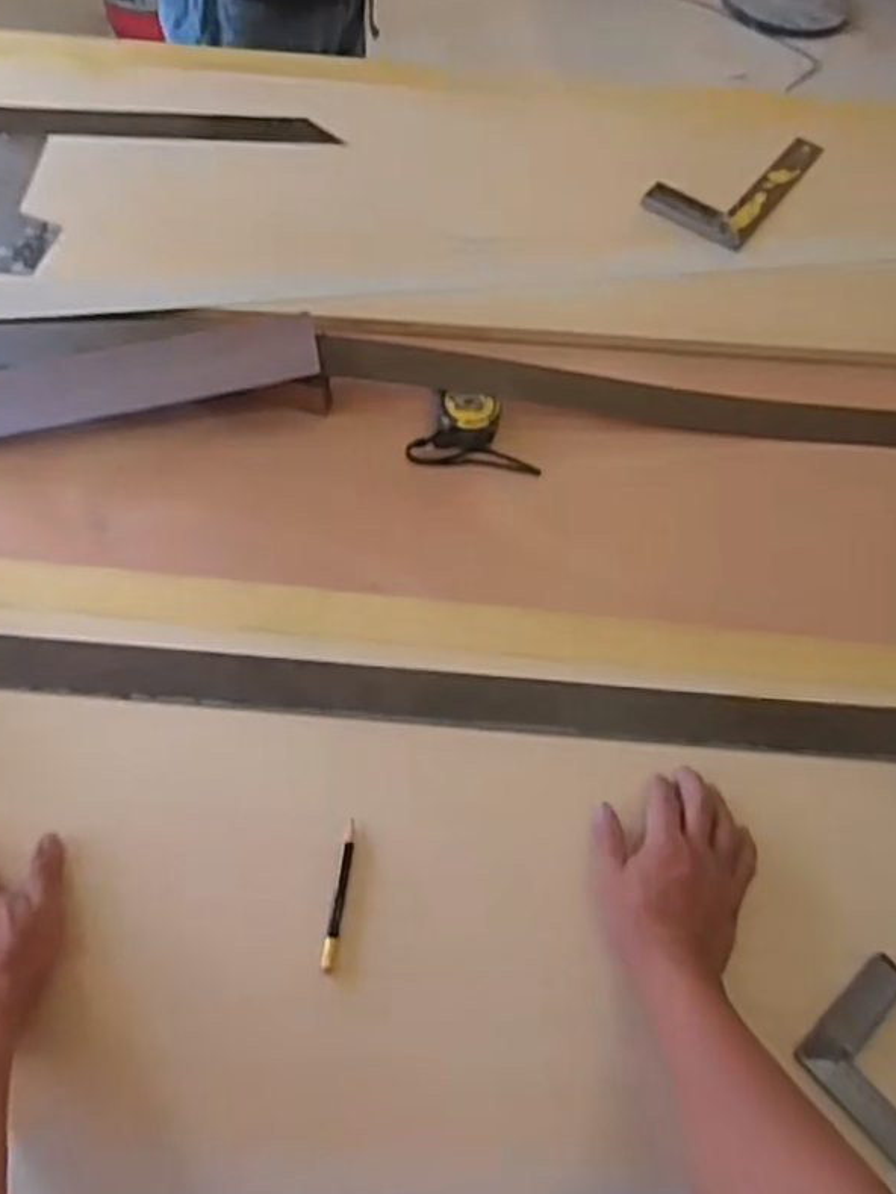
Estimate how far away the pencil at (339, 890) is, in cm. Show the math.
Edges: (353, 824), (326, 975)
True size across the view: about 10.9 cm
Size in the image = sqrt((353 - 326)^2 + (975 - 824)^2) = 153 px
Focal length: about 920 px
Depth = focal length * true size / size in the image = 920 * 10.9 / 153 = 65.5 cm
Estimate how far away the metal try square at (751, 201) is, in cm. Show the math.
Edges: (642, 208), (822, 151)
True size across the view: about 22.8 cm
Size in the image = sqrt((822 - 642)^2 + (208 - 151)^2) = 189 px
Depth = focal length * true size / size in the image = 920 * 22.8 / 189 = 111.0 cm
